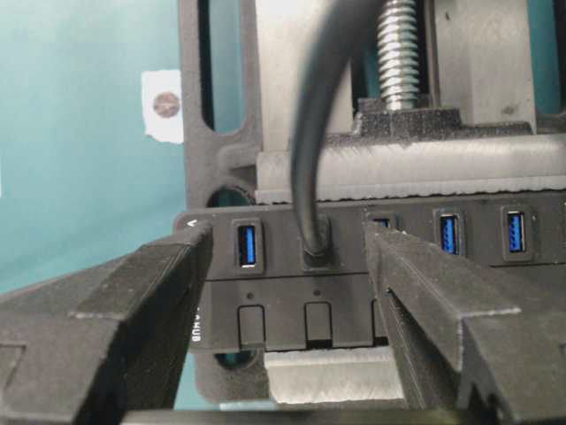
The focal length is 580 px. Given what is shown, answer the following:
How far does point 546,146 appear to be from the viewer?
0.587 feet

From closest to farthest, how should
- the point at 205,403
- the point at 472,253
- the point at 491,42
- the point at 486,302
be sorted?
1. the point at 486,302
2. the point at 472,253
3. the point at 491,42
4. the point at 205,403

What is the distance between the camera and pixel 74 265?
0.780 ft

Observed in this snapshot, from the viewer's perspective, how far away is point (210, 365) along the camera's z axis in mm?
225

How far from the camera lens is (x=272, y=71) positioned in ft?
0.684

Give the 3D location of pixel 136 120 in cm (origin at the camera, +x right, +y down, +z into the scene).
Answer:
(-5.9, -4.1, 23.8)

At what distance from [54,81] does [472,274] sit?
19.8cm

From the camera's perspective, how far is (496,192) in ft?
0.600

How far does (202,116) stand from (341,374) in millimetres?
113

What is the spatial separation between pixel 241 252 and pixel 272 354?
0.109ft

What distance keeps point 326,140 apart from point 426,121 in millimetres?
33

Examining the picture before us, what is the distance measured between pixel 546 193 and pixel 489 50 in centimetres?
6.0

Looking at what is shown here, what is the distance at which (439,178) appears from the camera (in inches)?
7.10

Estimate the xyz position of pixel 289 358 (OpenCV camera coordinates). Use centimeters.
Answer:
(0.3, 4.3, 17.9)

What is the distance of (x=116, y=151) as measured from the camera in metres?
0.238

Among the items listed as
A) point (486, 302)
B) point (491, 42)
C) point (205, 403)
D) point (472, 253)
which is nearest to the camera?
point (486, 302)

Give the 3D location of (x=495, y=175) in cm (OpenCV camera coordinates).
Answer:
(6.8, -1.4, 18.0)

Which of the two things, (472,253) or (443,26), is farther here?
(443,26)

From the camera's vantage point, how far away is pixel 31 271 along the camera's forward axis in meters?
0.238

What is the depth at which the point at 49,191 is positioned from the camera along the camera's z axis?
0.239m

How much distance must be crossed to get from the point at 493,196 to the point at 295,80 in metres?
0.080

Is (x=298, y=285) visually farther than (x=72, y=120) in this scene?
No

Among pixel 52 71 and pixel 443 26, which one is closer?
pixel 443 26
